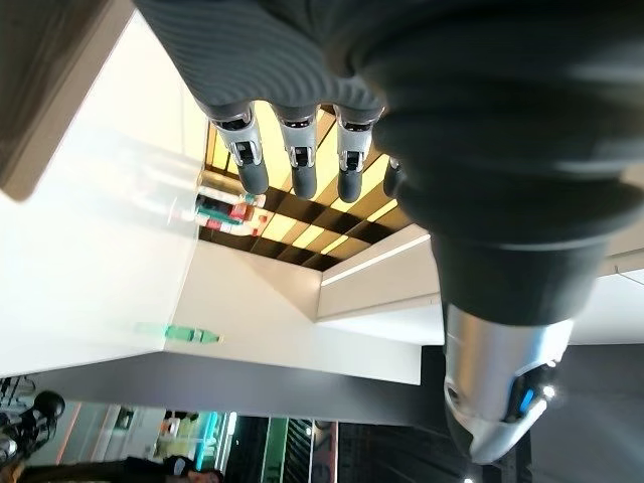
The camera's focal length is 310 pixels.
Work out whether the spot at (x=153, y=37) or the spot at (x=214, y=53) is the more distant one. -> spot at (x=153, y=37)
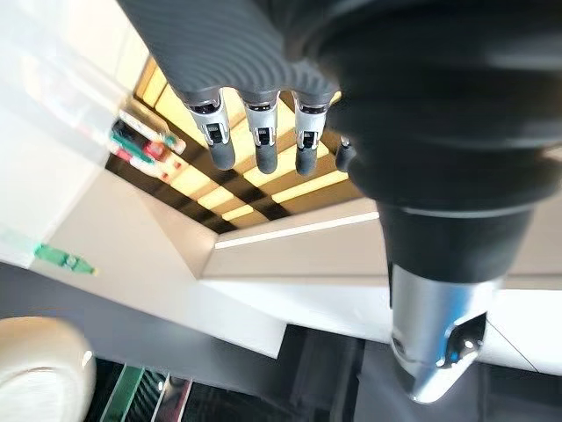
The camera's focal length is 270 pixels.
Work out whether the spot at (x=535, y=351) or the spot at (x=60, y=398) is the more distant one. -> spot at (x=535, y=351)
